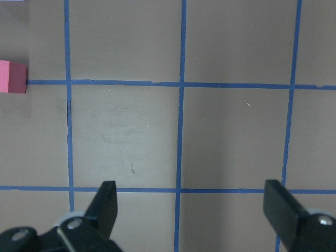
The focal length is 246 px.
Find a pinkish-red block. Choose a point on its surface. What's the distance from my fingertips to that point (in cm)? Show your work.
Where the fingertips would meet: at (189, 184), depth ≈ 15.9 cm
Pinkish-red block: at (12, 77), depth ≈ 46.6 cm
Forward = object depth - fingertip depth = 46.6 - 15.9 = 30.7 cm
Right of the fingertips ≈ -31.7 cm
Down from the fingertips ≈ -13.0 cm
Straight-line distance = √(forward² + right² + down²) = √(30.7² + (-31.7)² + (-13.0)²) = 46.0 cm
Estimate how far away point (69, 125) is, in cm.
53.0
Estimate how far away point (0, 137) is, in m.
0.53
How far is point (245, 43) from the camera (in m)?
0.52
